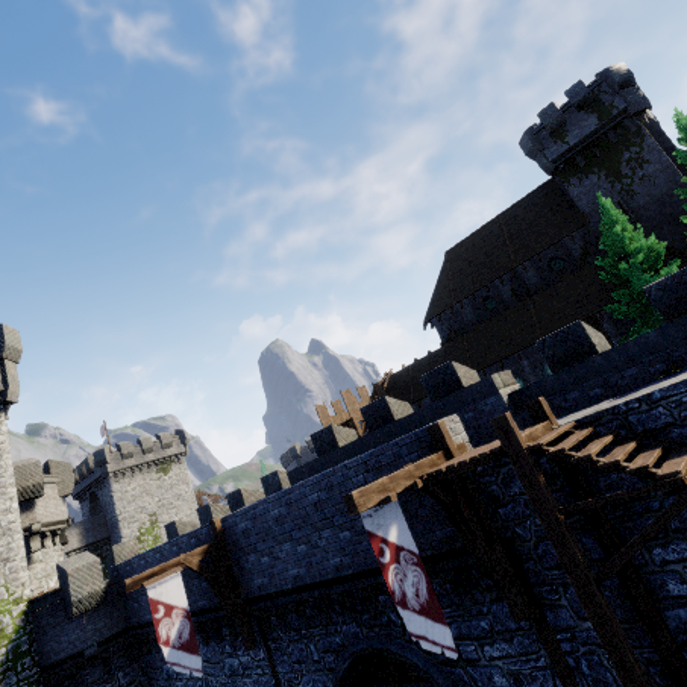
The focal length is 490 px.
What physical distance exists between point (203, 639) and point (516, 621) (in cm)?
1336

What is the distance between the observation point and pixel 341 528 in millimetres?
13623

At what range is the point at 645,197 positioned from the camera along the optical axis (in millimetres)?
32166

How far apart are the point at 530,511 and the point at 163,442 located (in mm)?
57846

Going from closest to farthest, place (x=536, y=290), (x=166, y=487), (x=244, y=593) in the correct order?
(x=244, y=593)
(x=536, y=290)
(x=166, y=487)

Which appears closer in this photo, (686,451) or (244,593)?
(686,451)

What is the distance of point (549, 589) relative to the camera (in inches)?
417

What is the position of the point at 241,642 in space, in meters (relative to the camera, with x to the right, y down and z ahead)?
(-3.53, 10.09, 17.78)

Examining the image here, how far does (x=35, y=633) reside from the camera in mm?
21347

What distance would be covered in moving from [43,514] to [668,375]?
97.4 feet

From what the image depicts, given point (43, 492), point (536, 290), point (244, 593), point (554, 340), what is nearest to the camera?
point (554, 340)

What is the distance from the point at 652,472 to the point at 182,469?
6213 centimetres

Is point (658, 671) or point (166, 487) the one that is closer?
point (658, 671)

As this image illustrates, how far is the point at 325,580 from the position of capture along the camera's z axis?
46.2ft

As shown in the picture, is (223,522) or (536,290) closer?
(223,522)

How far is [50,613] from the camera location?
21538 millimetres

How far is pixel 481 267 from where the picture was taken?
133ft

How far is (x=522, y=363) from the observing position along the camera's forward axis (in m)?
35.2

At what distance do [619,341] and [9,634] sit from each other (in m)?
32.9

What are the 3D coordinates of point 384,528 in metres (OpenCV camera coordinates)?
(0.73, 3.33, 9.40)

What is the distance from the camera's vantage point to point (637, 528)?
9407 mm

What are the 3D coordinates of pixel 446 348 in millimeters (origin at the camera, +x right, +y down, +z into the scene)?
(8516, 164, 41043)

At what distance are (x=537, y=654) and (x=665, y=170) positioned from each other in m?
31.8
